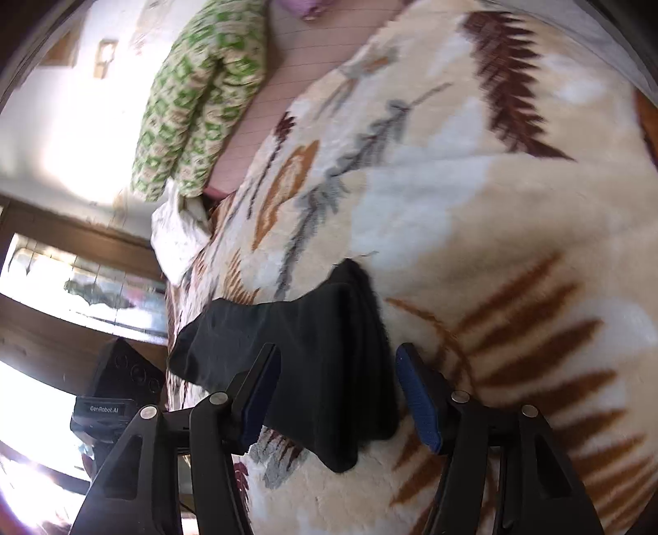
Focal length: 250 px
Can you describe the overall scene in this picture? A black two-fingered gripper reaches over a bed covered with a cream, leaf-patterned blanket, where a folded dark cloth lies. Patterned pillows are at the far end of the bed. Bright light comes in on the left side of the tilted view.
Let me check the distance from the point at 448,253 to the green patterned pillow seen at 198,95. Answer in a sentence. The green patterned pillow seen at 198,95 lies at a distance from the point at 448,253 of about 441 millimetres.
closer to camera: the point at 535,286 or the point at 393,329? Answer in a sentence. Comparing the point at 535,286 with the point at 393,329, the nearer to the camera is the point at 535,286.
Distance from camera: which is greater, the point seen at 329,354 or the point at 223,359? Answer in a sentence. Comparing the point seen at 329,354 with the point at 223,359, the object at greater depth is the point at 223,359.
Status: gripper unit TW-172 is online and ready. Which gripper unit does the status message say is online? TW-172
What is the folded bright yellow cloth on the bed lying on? The cloth is black, on a leaf-patterned blanket.
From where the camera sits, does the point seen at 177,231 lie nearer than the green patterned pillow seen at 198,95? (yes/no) no
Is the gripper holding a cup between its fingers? No, there is no cup between the gripper's fingers.
